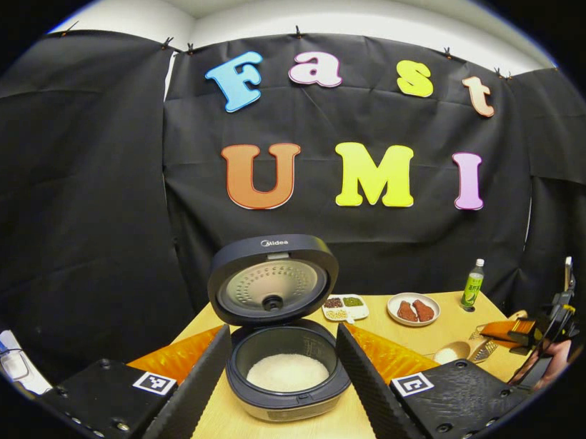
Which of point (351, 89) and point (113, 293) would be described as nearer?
point (113, 293)

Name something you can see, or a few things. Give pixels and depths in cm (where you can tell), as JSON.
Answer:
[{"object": "wooden spoon", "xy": [452, 352], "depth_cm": 38.3}, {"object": "rice cooker", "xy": [286, 371], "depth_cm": 37.1}, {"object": "green bottle", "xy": [472, 285], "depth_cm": 56.4}, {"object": "wire chopstick holder", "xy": [483, 350]}, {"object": "white plate", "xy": [414, 308], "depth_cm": 64.3}]

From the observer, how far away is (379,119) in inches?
31.97

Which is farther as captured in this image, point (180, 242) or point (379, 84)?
point (180, 242)

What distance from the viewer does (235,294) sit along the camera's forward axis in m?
0.36

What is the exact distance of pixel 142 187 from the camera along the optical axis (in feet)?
2.52

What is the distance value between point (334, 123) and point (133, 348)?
1.40 meters

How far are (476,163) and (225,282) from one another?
1.07 m

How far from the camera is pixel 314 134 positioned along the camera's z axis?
0.85 meters

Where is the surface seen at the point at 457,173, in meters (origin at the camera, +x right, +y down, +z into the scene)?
(0.705, -0.237, 0.782)

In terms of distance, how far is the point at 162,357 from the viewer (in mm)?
81

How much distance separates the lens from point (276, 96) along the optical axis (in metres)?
0.81

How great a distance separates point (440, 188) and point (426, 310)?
57.3 cm

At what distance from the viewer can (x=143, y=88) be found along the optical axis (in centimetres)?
66.4

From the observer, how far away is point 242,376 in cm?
28.4

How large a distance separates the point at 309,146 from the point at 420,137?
0.49 meters

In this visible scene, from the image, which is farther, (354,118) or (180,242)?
(180,242)

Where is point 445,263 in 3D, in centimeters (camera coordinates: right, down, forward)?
(68.4, 21.0, 83.9)
